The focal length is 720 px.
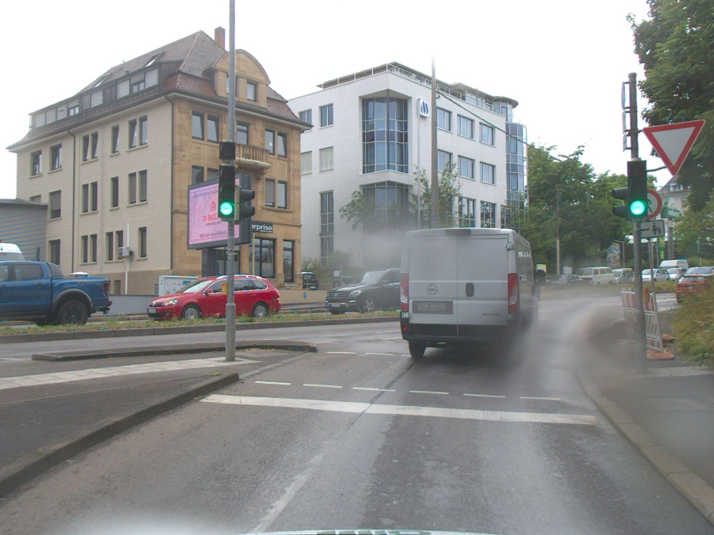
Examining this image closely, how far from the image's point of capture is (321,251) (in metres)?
59.1

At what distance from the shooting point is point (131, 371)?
9.95m

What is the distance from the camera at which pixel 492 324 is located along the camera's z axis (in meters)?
11.6

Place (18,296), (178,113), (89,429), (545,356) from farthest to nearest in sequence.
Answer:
(178,113), (18,296), (545,356), (89,429)

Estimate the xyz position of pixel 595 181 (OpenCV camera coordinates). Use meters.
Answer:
(25.14, -8.65, 76.55)

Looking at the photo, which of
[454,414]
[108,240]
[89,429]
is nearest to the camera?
[89,429]

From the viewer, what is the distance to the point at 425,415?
7.61m

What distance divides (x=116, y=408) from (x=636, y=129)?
8.33m

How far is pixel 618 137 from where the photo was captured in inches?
414

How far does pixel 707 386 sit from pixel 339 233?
161 ft

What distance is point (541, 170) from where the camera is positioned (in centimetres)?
7795

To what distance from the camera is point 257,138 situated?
45.5 m

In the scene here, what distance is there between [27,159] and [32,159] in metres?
0.67

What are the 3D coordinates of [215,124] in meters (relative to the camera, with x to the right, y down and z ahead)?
(-8.99, -8.63, 45.39)

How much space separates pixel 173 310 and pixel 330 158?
1518 inches

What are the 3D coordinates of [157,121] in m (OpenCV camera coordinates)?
(-11.75, -8.21, 42.08)

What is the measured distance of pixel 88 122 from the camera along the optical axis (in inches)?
1823

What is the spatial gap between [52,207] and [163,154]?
551 inches

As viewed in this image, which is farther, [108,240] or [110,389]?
[108,240]

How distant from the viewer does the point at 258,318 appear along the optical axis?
20.6m

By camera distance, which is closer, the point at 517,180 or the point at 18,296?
the point at 18,296

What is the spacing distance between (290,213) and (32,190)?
66.8 ft

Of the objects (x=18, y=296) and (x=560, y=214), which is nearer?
(x=18, y=296)
